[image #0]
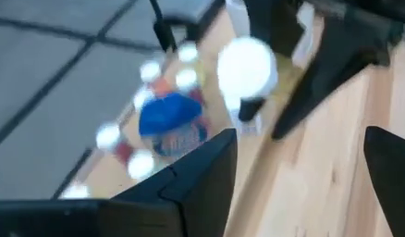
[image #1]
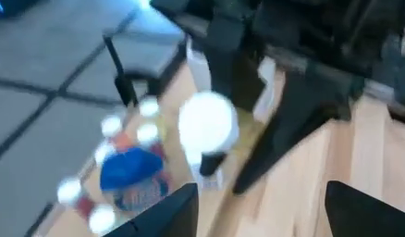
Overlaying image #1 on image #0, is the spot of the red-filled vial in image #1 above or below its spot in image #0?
below
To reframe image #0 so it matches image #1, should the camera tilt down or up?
up
